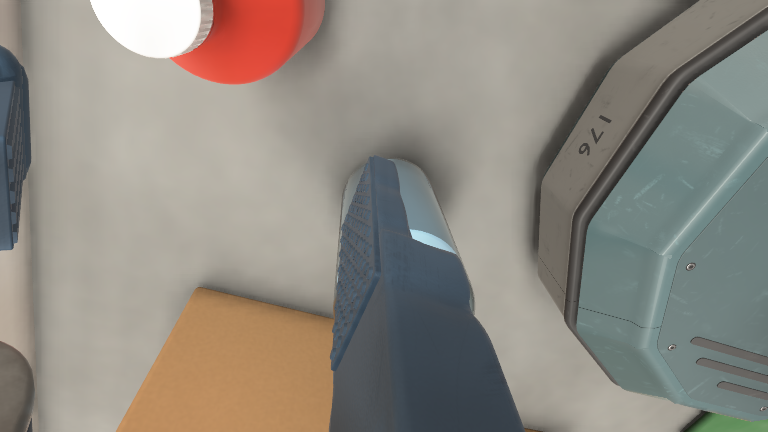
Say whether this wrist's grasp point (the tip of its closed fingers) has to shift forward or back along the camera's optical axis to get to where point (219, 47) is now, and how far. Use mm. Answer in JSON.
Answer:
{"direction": "forward", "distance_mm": 65}

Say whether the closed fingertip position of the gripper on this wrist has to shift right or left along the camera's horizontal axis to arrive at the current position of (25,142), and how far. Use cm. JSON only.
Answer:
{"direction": "left", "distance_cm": 8.4}

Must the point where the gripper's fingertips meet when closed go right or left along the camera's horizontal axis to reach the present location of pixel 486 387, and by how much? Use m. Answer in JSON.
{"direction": "right", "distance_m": 0.027}

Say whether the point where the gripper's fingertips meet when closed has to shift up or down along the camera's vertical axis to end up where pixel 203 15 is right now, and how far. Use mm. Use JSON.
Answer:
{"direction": "up", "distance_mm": 72}

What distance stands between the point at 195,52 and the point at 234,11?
0.108ft

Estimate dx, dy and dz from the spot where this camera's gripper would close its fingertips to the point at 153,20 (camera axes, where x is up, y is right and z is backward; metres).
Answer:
(0.069, -0.081, -0.013)

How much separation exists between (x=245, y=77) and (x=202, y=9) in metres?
0.089

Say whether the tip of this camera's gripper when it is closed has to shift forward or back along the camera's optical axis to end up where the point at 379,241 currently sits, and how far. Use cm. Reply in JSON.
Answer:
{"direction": "back", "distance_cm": 5.5}

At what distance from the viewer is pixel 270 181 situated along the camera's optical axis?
49.4 cm

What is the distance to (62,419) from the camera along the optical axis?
0.690 metres

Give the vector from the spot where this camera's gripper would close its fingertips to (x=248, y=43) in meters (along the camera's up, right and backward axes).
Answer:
(0.087, -0.064, -0.074)

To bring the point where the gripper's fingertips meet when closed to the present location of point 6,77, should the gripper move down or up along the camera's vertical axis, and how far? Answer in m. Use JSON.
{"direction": "up", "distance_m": 0.023}

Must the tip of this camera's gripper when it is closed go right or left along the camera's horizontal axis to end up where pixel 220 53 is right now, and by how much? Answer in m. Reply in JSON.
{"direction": "left", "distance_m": 0.078}

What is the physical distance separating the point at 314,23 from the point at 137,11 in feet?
0.624

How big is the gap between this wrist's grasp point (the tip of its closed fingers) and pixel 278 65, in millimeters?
151

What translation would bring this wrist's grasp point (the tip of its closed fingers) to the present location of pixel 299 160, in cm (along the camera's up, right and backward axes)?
(5.9, -9.2, -33.9)

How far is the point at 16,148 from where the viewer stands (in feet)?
0.282

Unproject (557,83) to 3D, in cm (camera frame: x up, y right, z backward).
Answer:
(15.3, 20.0, -45.5)

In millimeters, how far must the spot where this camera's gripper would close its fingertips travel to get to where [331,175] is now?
358

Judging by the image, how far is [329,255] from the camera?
0.554 m
